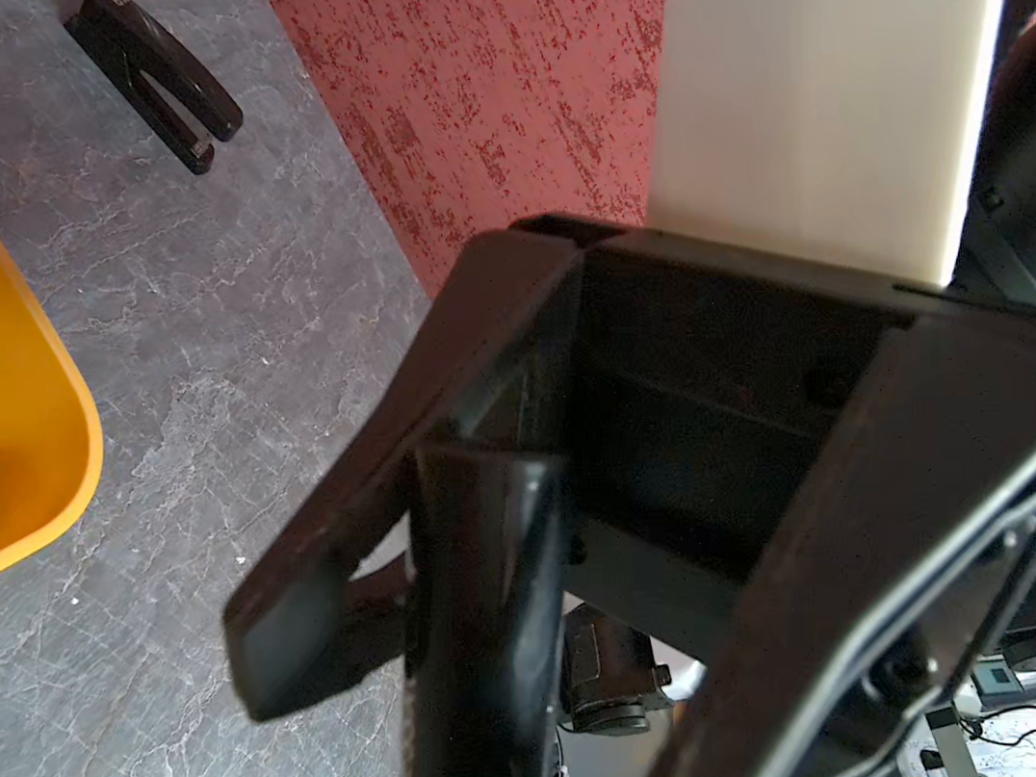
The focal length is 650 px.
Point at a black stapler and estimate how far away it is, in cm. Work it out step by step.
Position in the image: (161, 78)
Opposite edges: (128, 100), (184, 47)
Span in pixels = sqrt((184 - 128)^2 + (100 - 47)^2) = 77 px
Actual span: about 4.9 cm
Distance = focal length * actual span / span in pixels = 650 * 4.9 / 77 = 41.4 cm
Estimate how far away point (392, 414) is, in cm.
9.0
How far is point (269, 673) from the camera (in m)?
0.078
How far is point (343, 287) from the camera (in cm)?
56.3
